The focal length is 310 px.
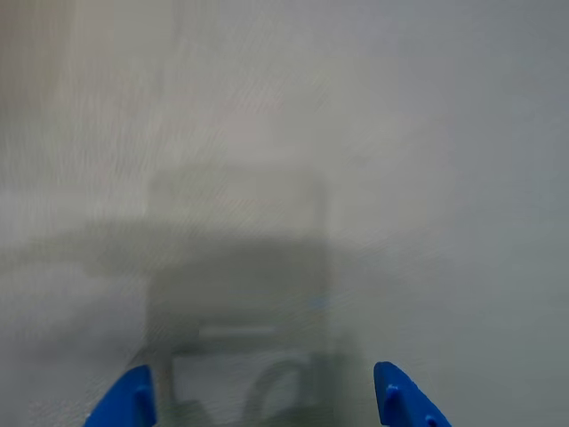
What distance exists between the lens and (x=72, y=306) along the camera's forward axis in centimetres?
9.4

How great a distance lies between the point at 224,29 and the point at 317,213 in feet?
0.243

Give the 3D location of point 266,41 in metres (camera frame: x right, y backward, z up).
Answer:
(-0.006, -0.114, 0.065)

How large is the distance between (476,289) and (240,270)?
0.089 m

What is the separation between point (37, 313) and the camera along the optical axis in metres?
0.092

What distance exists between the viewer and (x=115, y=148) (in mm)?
101

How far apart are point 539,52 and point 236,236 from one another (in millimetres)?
155

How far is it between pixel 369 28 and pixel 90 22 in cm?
10.1

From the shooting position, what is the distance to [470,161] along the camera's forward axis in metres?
0.122

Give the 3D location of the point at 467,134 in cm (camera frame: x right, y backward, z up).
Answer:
(7.3, -12.3, 3.3)

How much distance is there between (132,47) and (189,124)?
0.108ft

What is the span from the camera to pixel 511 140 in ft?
0.415

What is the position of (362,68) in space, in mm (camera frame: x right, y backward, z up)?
(30, -119, 57)

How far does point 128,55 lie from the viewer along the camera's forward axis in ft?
0.343

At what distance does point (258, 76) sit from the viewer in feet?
0.365

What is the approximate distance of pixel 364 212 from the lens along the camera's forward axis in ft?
0.369

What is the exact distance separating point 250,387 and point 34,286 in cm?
7.3

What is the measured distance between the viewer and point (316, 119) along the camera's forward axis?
0.371ft
